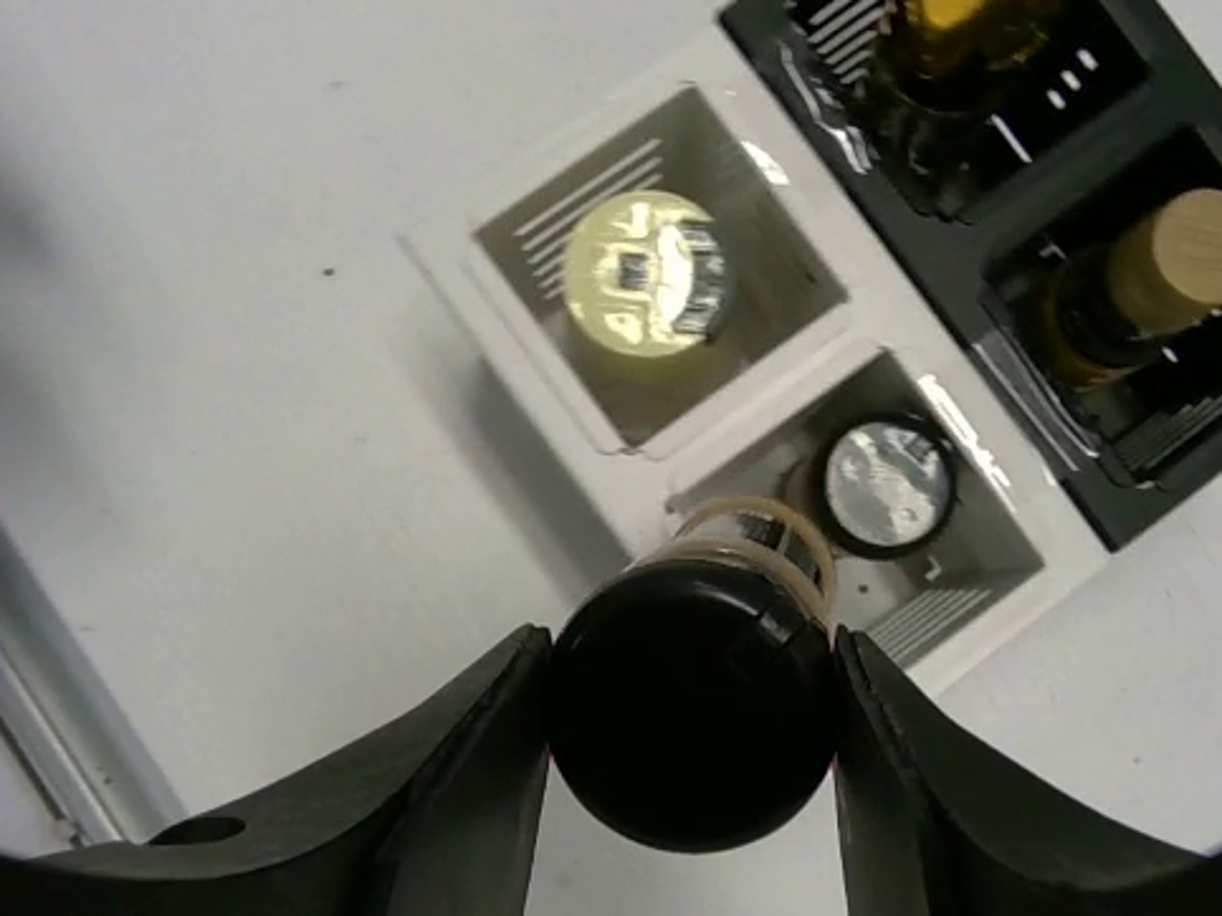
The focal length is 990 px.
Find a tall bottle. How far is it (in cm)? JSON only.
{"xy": [1104, 317], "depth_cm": 26.1}
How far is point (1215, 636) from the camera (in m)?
0.407
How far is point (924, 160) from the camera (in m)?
0.291
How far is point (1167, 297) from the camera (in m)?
0.234
